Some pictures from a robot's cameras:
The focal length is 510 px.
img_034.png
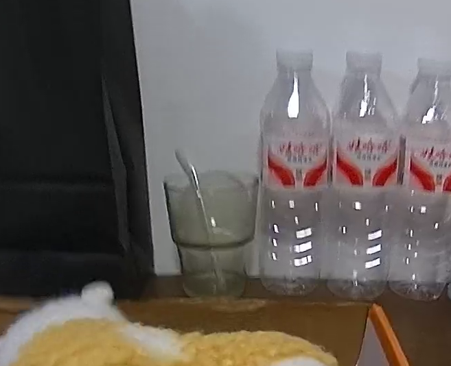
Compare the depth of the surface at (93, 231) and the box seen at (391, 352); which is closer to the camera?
box seen at (391, 352)
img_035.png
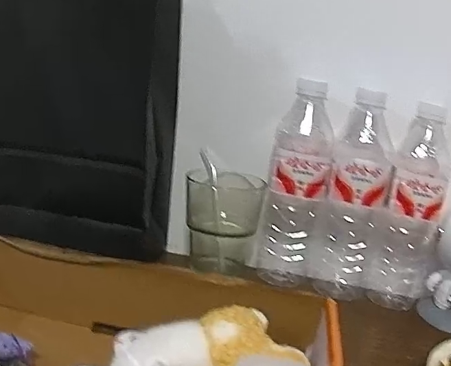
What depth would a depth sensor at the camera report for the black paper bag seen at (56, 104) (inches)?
19.4
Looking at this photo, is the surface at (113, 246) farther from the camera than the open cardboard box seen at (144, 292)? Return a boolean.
true
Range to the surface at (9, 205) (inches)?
20.5
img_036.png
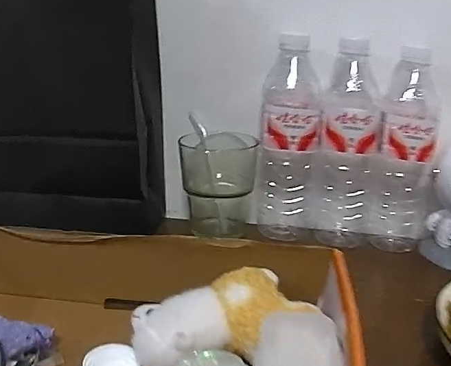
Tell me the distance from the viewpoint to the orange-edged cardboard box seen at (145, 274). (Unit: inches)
16.4
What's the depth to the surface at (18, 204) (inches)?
20.5
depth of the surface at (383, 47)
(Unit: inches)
21.0
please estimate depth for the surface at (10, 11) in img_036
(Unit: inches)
18.4
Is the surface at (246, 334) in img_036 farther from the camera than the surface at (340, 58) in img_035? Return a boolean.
false
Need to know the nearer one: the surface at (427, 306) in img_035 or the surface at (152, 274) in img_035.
surface at (152, 274) in img_035
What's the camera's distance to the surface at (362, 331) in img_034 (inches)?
11.8
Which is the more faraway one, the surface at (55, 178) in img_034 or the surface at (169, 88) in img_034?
surface at (169, 88) in img_034
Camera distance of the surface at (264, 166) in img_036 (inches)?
21.6
